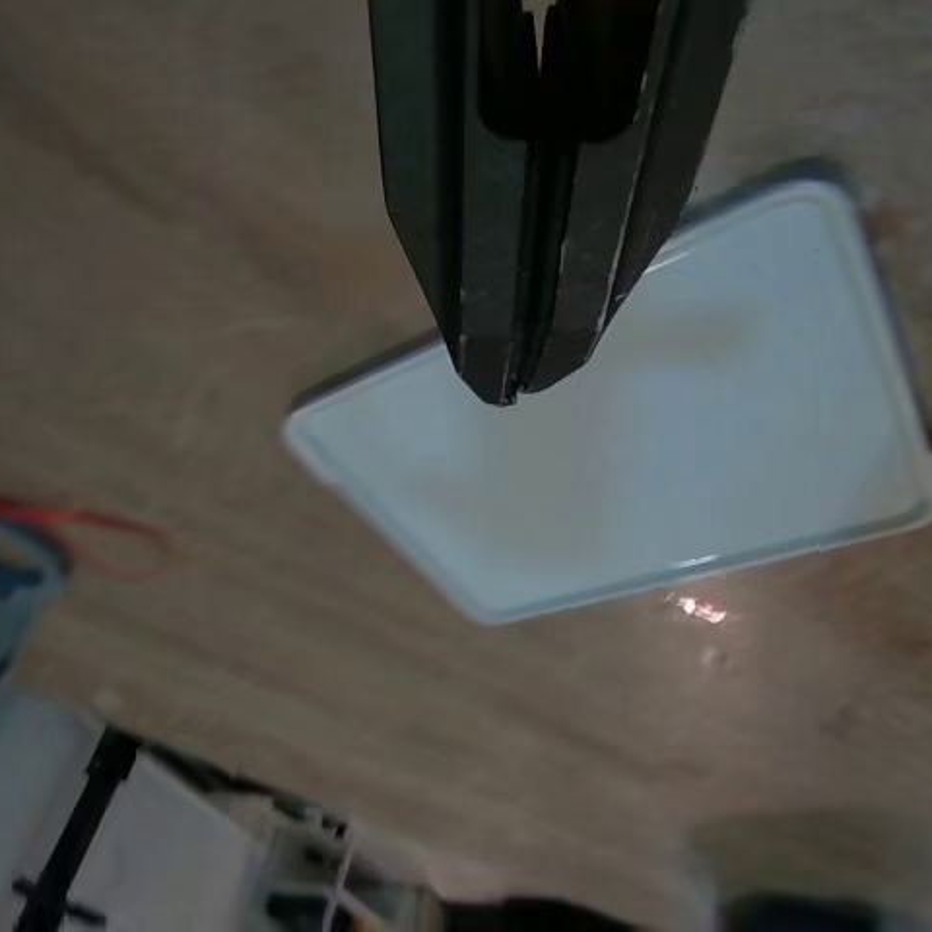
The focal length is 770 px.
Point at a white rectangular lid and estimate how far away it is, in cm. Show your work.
Pixel: (738, 426)
Edge pixels: (376, 523), (895, 338)
Size in the image = sqrt((895 - 376)**2 + (523 - 338)**2) = 551 px
True size ~ 19.6 cm
Depth = focal length * true size / size in the image = 770 * 19.6 / 551 = 27.4 cm
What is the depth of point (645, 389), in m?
0.247
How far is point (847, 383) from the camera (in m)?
0.236
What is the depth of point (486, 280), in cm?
7.9
